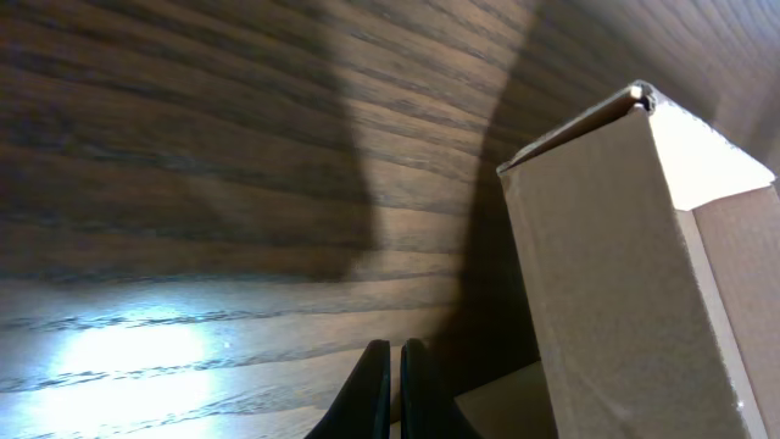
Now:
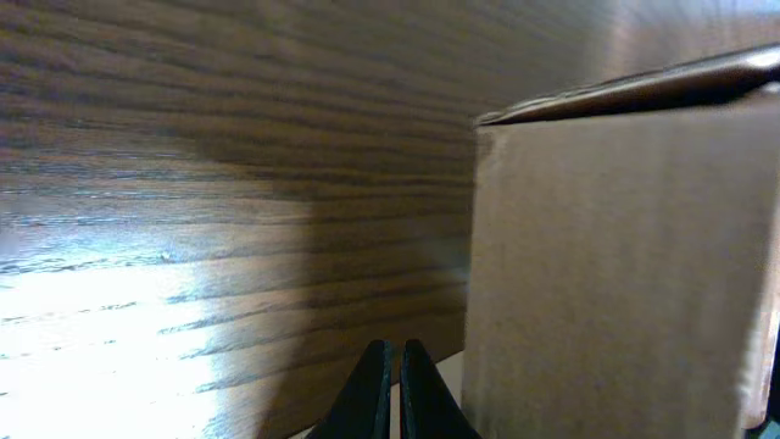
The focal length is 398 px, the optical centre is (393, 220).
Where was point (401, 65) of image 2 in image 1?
[608, 34]
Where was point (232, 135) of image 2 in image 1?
[464, 78]
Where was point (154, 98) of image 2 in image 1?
[419, 20]
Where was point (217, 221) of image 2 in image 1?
[425, 169]
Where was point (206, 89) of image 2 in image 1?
[460, 21]
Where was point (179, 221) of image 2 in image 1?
[398, 162]
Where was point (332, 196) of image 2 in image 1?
hidden
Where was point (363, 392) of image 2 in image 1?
on the gripper
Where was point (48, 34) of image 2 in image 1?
out of view
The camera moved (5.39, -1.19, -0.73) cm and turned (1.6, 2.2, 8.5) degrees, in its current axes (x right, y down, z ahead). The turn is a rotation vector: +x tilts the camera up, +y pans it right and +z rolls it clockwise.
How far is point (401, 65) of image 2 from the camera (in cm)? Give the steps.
Same point in image 1: (608, 34)
Lens distortion: small
Without the rotation = (608, 34) rotated by (-1.6, -2.2, -8.5) degrees = (558, 23)
Parallax in x = 558 − 401 = 157 px
Pixels from centre = 558 − 393 = 165 px
Depth = (focal length × move right − pixels from centre × move ahead) / parallax = (398 × 5.39 − 165 × (-0.73)) / 157 = (2145.22 − (-120.45)) / 157 = 2265.67 / 157 = 14.4 cm
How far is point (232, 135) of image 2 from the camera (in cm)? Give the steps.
Same point in image 1: (464, 78)
Lens distortion: small
Without the rotation = (464, 78) rotated by (-1.6, -2.2, -8.5) degrees = (427, 83)
Parallax in x = 427 − 232 = 195 px
Pixels from centre = 427 − 393 = 34 px
Depth = (focal length × move right − pixels from centre × move ahead) / parallax = (398 × 5.39 − 34 × (-0.73)) / 195 = (2145.22 − (-24.82)) / 195 = 2170.04 / 195 = 11.1 cm
